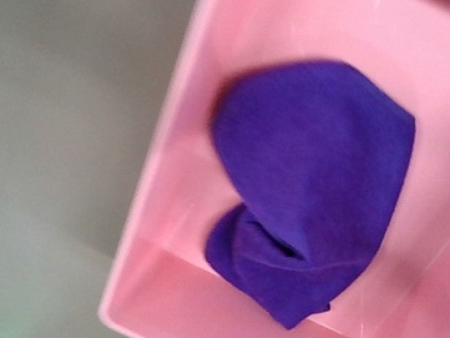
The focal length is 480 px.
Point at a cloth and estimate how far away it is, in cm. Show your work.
Position in the image: (313, 146)
Opposite edges: (220, 161), (388, 221)
Size in pixels = sqrt((388 - 220)**2 + (221 - 161)**2) = 178 px
Actual size ~ 14.0 cm
Depth = focal length * actual size / size in pixels = 480 * 14.0 / 178 = 37.8 cm
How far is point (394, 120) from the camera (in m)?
0.344
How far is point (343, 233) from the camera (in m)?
0.369
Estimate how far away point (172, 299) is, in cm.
42.3
